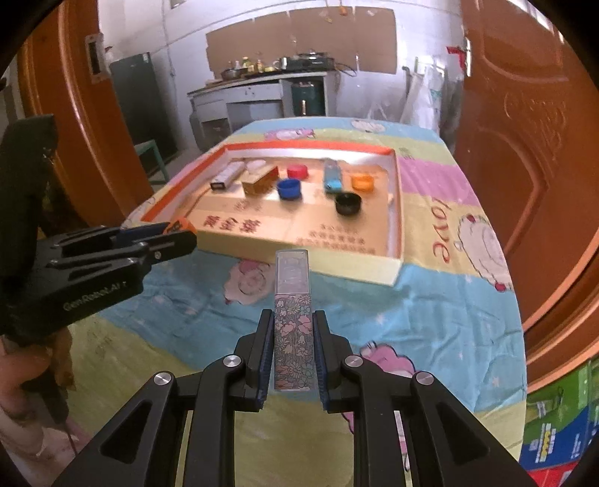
Which is nearer to us in this shot, pixel (257, 75) or the floral lighter at (292, 321)?
(A) pixel (257, 75)
(B) the floral lighter at (292, 321)
-> B
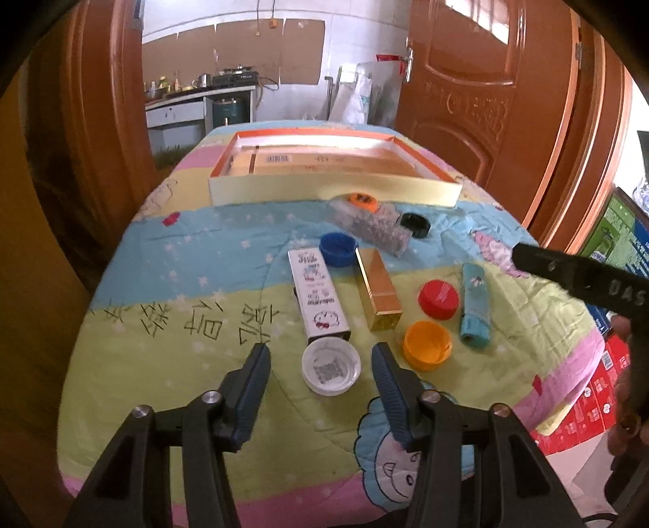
Which is nearer to us in this shot, pixel (210, 125) or the white carton at (319, 299)?
(A) pixel (210, 125)
(B) the white carton at (319, 299)
-> B
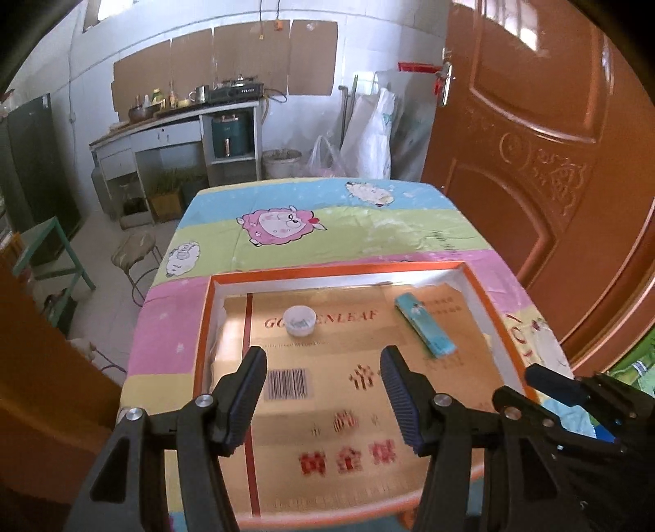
Which is nearer to us in this shot, pixel (352, 312) or the orange-rimmed tray at (207, 323)?
(A) the orange-rimmed tray at (207, 323)
(B) pixel (352, 312)
-> A
